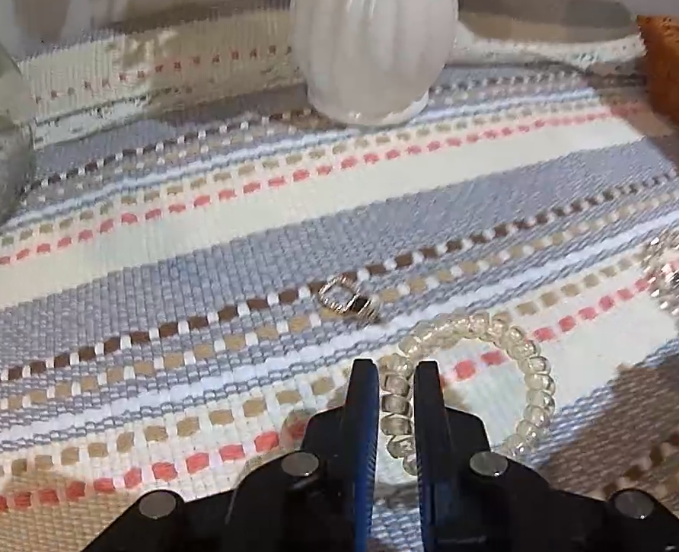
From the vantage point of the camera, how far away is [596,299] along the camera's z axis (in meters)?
0.187

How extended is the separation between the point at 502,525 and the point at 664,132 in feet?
1.089

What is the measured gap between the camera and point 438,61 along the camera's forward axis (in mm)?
229

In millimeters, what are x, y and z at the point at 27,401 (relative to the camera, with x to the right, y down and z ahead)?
(-130, 52, 157)

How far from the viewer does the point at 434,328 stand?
180 millimetres

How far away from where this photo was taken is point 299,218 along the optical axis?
8.51 inches

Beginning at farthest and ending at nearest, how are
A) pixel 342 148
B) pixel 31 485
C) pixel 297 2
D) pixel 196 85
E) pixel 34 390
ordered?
pixel 196 85
pixel 342 148
pixel 297 2
pixel 34 390
pixel 31 485

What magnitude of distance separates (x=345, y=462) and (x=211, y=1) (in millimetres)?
321

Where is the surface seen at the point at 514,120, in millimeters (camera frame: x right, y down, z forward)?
(109, -98, 269)

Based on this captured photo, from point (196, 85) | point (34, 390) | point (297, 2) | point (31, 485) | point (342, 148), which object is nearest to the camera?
point (31, 485)

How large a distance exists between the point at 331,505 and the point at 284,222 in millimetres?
155

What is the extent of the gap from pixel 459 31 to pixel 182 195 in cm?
23.9

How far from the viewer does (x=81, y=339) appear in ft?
0.578

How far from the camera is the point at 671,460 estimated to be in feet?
0.454

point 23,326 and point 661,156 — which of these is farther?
point 661,156

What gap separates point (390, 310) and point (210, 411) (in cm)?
8.0

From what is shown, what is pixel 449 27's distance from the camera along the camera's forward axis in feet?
0.709

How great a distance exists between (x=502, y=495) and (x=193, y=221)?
0.611 feet

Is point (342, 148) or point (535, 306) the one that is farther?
point (342, 148)

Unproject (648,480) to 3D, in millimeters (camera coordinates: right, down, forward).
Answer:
(112, 79, 135)

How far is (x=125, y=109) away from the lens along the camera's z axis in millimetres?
271

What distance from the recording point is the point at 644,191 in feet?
0.762

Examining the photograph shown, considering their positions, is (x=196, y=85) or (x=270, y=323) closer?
(x=270, y=323)
